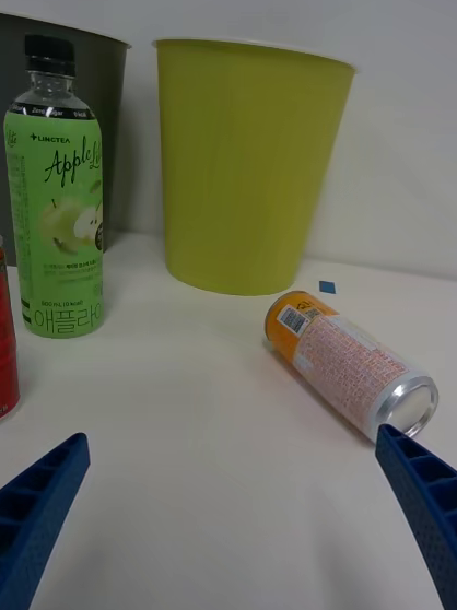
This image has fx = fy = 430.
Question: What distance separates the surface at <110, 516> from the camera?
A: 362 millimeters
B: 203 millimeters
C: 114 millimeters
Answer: B

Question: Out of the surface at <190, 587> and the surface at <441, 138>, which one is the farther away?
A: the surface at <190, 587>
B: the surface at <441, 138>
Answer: B

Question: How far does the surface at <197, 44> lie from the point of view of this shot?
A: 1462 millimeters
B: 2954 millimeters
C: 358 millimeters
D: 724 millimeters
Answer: C

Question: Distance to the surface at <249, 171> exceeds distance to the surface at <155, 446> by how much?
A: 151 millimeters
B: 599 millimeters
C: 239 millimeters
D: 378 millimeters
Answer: A

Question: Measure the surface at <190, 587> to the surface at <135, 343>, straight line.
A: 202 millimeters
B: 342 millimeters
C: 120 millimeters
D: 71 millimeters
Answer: A

